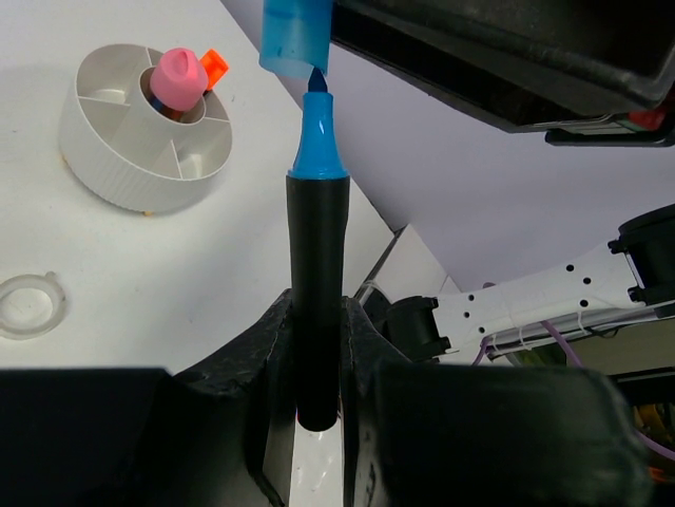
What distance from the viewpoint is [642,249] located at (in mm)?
370

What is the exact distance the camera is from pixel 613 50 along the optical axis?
0.075 m

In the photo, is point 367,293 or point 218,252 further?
point 367,293

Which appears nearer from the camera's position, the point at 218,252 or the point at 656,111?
the point at 656,111

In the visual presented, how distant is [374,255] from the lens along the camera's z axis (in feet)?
2.283

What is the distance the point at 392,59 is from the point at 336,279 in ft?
0.203

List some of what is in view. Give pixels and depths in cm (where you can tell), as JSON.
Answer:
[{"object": "pink cylinder", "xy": [177, 79], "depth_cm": 34.3}, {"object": "tape ring", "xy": [26, 304]}, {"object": "ribbed tub", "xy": [105, 168], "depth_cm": 36.3}, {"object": "marker", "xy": [316, 265], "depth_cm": 11.0}]

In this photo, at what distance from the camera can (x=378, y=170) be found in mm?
751

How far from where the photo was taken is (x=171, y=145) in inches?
15.18

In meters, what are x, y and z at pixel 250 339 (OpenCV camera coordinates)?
(-0.021, 0.020, 0.099)

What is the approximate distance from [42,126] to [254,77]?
1.091 feet

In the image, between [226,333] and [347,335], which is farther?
[226,333]

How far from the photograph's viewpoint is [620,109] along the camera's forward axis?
0.079m

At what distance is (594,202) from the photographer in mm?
622

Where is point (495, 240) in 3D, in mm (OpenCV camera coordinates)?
(277, -30, 727)

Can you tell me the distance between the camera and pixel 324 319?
0.116 metres

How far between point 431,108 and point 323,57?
61.0 centimetres

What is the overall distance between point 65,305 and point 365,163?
1.753 feet
